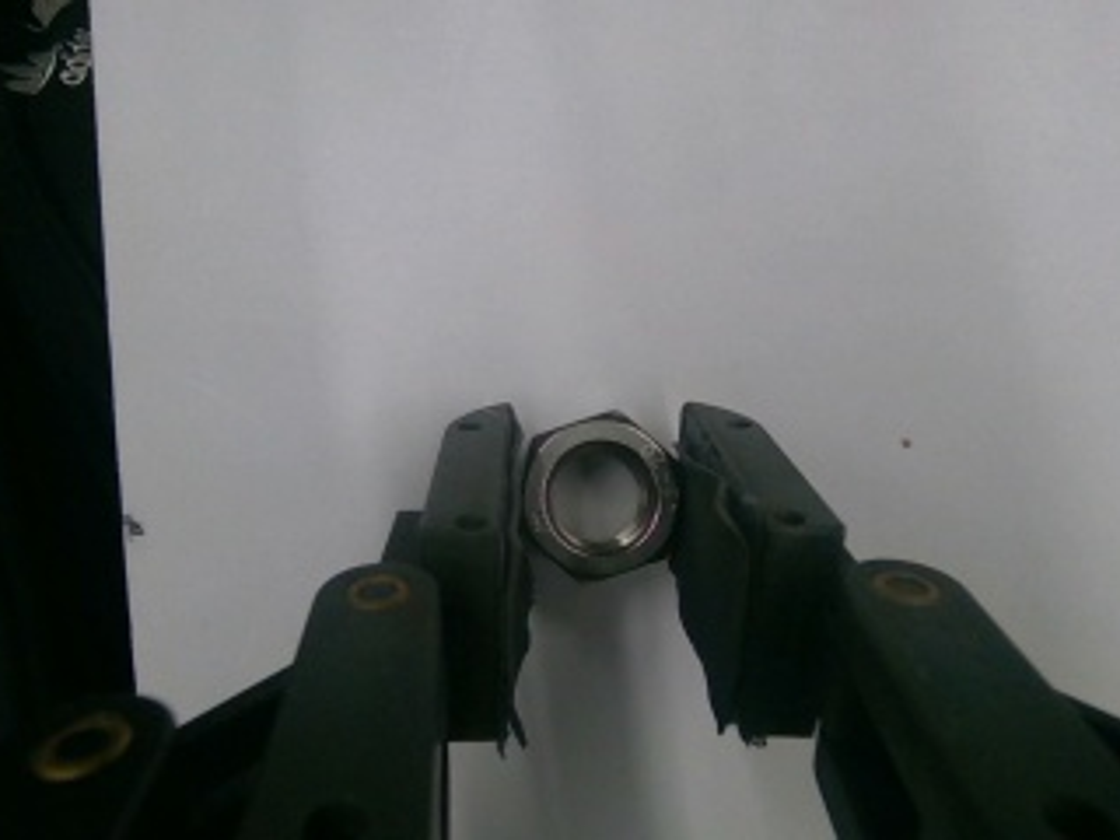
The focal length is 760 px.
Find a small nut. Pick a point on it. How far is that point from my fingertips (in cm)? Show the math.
Where the fingertips would meet: at (594, 464), depth ≈ 11.2 cm
Small nut: at (593, 554), depth ≈ 8.8 cm
Forward = object depth - fingertip depth = 8.8 - 11.2 = -2.4 cm
Right of the fingertips ≈ -0.2 cm
Down from the fingertips ≈ 0.9 cm
Total distance = √(forward² + right² + down²) = √((-2.4)² + (-0.2)² + 0.9²) = 2.6 cm
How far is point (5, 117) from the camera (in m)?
0.205
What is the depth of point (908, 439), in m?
0.112
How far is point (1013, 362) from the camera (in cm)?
11.3
